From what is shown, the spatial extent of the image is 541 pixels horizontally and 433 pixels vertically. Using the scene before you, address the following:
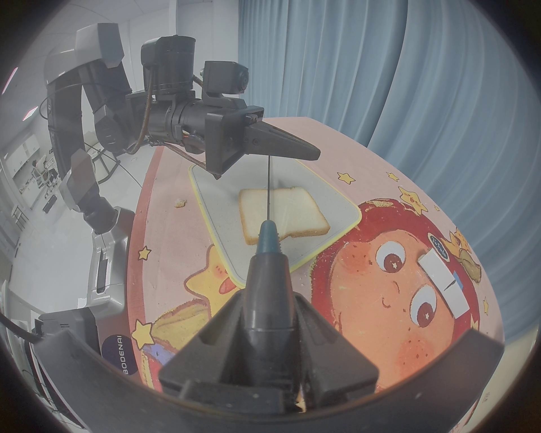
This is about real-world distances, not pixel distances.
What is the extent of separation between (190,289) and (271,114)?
207.1 cm

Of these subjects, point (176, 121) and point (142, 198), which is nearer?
point (176, 121)

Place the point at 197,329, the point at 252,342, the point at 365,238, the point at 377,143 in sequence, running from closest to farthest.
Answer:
the point at 252,342 < the point at 197,329 < the point at 365,238 < the point at 377,143

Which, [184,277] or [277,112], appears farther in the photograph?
[277,112]

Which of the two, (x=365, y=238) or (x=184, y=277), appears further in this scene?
(x=365, y=238)

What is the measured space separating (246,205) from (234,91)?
125mm

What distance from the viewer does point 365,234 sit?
178 mm

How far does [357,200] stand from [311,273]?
6.01 inches

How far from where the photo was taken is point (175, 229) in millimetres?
170

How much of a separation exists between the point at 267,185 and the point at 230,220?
0.279 ft

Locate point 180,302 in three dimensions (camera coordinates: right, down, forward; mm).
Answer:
(-89, 85, 117)

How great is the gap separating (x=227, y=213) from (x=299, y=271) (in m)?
0.115

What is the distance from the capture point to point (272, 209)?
179 millimetres

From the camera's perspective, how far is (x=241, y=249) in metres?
0.157

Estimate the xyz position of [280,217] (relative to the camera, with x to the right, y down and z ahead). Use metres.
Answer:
(0.011, 0.002, 0.173)

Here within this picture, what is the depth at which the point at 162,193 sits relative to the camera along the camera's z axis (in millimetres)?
211

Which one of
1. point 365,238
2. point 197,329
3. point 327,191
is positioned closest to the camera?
point 197,329

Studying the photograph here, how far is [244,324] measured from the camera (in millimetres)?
61

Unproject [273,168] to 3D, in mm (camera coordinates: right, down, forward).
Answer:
(5, -88, 261)

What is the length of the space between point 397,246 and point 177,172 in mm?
396

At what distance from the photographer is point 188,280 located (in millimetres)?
132

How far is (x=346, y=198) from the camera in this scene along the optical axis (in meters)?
0.218

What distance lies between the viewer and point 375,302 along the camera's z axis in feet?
0.401
